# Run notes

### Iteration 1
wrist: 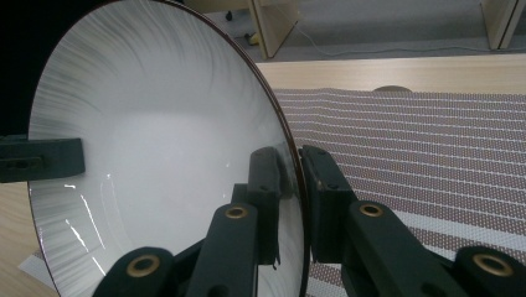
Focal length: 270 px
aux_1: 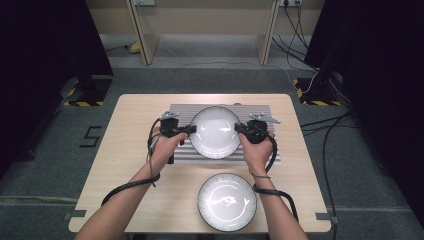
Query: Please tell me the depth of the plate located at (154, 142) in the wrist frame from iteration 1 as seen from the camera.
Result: 6.3 inches

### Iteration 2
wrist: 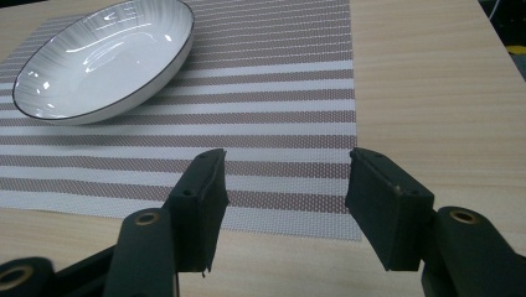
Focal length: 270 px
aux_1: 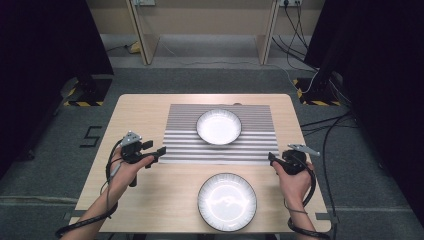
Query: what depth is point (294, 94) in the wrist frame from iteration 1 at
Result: 13.8 inches
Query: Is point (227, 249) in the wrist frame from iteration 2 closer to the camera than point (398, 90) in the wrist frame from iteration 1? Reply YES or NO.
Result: YES
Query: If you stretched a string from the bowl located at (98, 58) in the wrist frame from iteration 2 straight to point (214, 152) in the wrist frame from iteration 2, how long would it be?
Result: 11.1 inches
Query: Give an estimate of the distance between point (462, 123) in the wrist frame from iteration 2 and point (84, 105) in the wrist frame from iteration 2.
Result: 12.5 inches
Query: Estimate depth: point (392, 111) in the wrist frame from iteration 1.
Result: 11.3 inches
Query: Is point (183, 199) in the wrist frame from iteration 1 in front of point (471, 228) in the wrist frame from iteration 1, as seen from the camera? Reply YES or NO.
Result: YES
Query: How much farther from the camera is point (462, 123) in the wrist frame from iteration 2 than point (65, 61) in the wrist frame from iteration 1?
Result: 0.9 inches
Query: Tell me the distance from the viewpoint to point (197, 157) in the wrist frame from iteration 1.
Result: 5.6 inches
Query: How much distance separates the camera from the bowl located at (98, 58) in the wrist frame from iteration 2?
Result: 11.9 inches
